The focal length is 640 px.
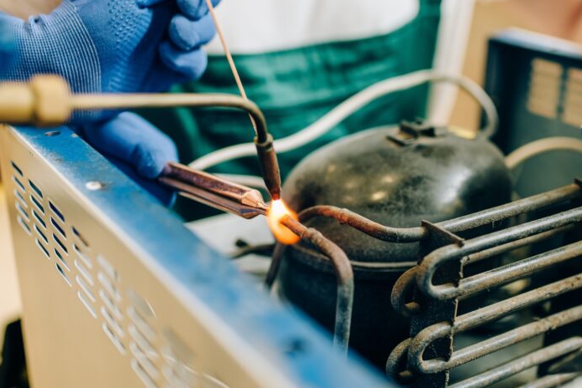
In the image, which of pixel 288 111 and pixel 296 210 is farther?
pixel 288 111

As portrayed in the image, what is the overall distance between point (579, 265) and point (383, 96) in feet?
1.85

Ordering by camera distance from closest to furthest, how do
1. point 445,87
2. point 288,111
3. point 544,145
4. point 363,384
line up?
point 363,384 < point 544,145 < point 288,111 < point 445,87

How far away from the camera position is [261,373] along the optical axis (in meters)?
0.30

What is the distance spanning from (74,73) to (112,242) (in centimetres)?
30

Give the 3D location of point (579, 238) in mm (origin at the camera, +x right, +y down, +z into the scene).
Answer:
(264, 41, 593)

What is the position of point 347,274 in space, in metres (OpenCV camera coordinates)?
(0.04, 0.06, 0.48)

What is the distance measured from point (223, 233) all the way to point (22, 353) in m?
0.39

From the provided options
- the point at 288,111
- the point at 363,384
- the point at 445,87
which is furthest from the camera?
the point at 445,87

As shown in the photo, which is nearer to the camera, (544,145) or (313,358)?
(313,358)

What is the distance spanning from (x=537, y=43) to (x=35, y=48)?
703 mm

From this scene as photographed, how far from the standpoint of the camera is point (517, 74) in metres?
1.00

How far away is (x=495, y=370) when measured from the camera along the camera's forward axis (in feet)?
1.74

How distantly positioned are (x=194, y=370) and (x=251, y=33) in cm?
79

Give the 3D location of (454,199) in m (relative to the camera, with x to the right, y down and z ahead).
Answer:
(0.15, 0.01, 0.60)

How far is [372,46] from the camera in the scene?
3.62ft

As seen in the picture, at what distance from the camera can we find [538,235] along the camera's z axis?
0.55m

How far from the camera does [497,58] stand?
1.01 meters

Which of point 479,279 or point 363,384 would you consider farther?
point 479,279

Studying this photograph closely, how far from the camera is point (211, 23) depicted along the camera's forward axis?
77 centimetres

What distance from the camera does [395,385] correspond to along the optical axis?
21.3 inches

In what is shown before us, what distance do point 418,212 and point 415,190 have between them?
23mm

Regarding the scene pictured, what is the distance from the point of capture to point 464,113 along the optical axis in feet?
8.57
